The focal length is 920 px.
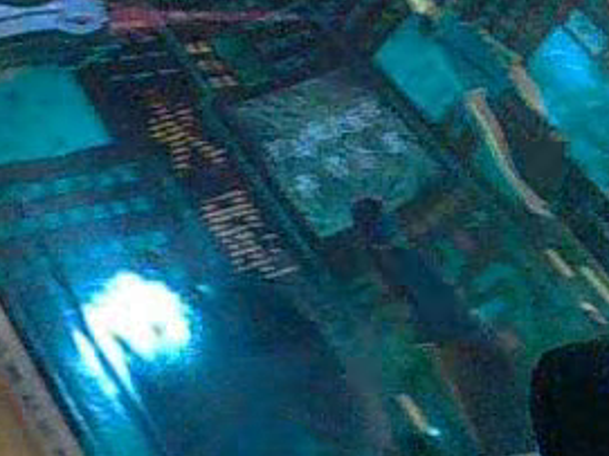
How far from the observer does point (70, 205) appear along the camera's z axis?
0.105 m

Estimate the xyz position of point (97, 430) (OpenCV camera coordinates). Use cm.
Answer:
(-2.2, 2.2, 9.5)

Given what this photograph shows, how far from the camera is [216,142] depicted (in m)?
0.121

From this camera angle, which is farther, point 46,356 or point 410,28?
point 410,28

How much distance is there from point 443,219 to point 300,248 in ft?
0.089

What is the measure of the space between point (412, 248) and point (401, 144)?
1.7 cm

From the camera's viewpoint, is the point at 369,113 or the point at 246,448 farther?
the point at 369,113

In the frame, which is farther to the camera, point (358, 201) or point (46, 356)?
point (358, 201)

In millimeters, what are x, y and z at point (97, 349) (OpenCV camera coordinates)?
(-23, 13, 99)

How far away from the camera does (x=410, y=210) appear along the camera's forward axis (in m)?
0.135

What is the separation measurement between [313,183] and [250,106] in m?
0.014

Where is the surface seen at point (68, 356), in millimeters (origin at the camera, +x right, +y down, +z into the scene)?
(-26, 14, 97)

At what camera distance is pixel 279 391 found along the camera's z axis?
110 mm

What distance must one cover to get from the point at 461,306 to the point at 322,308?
0.024 meters

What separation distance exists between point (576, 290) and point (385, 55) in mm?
47

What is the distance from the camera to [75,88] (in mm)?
112

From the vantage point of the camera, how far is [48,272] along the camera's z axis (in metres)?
0.100

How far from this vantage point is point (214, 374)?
106 mm

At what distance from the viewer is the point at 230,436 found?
104 millimetres

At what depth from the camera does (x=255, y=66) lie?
0.431 ft

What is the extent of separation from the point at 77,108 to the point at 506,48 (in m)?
0.084
